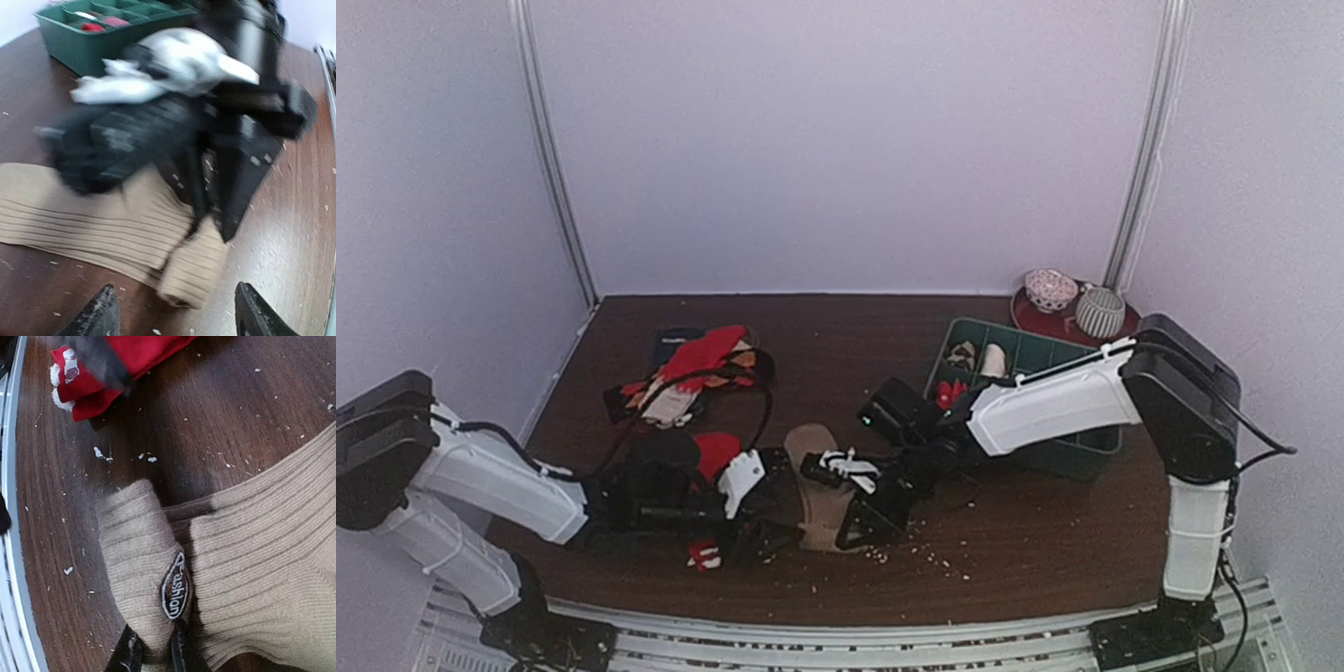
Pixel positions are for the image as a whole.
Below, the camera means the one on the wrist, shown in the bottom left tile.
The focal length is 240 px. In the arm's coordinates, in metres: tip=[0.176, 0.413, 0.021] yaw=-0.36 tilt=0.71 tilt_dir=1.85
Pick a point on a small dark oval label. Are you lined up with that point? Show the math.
Small dark oval label: at (173, 586)
Spot straight below the gripper: (169, 621)
Error right in the image: about 0.014 m
Error up in the image: about 0.023 m
Image right, in the arm's axes = (cos(yaw), sin(yaw)) = (cos(-0.36), sin(-0.36)) = (0.936, -0.352)
Image up, in the arm's axes = (-sin(yaw), cos(yaw)) = (0.352, 0.936)
Move = error right * image right + error up * image up = 0.014 * (0.936, -0.352) + 0.023 * (0.352, 0.936) = (0.021, 0.017) m
Target = tip + move = (0.176, 0.413) + (0.021, 0.017) = (0.197, 0.430) m
Distance to move = sqrt(0.021^2 + 0.017^2) = 0.027 m
Lined up (within 0.02 m)? 0.027 >= 0.02, so no
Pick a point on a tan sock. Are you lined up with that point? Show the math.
Tan sock: at (263, 567)
Spot straight below the gripper: (169, 621)
Error right in the image: about 0.043 m
Error up in the image: about 0.027 m
Image right, in the arm's axes = (cos(yaw), sin(yaw)) = (cos(-0.36), sin(-0.36)) = (0.936, -0.352)
Image up, in the arm's axes = (-sin(yaw), cos(yaw)) = (0.352, 0.936)
Move = error right * image right + error up * image up = 0.043 * (0.936, -0.352) + 0.027 * (0.352, 0.936) = (0.050, 0.010) m
Target = tip + move = (0.176, 0.413) + (0.050, 0.010) = (0.226, 0.423) m
Distance to move = sqrt(0.050^2 + 0.010^2) = 0.051 m
Lined up (within 0.02 m)? 0.051 >= 0.02, so no
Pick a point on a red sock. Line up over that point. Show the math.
Red sock: at (94, 392)
Spot straight below the gripper: (169, 621)
Error right in the image: about -0.037 m
Error up in the image: about 0.123 m
Image right, in the arm's axes = (cos(yaw), sin(yaw)) = (cos(-0.36), sin(-0.36)) = (0.936, -0.352)
Image up, in the arm's axes = (-sin(yaw), cos(yaw)) = (0.352, 0.936)
Move = error right * image right + error up * image up = -0.037 * (0.936, -0.352) + 0.123 * (0.352, 0.936) = (0.009, 0.128) m
Target = tip + move = (0.176, 0.413) + (0.009, 0.128) = (0.185, 0.541) m
Distance to move = sqrt(0.009^2 + 0.128^2) = 0.128 m
Lined up already (within 0.02 m)? 0.128 >= 0.02, so no
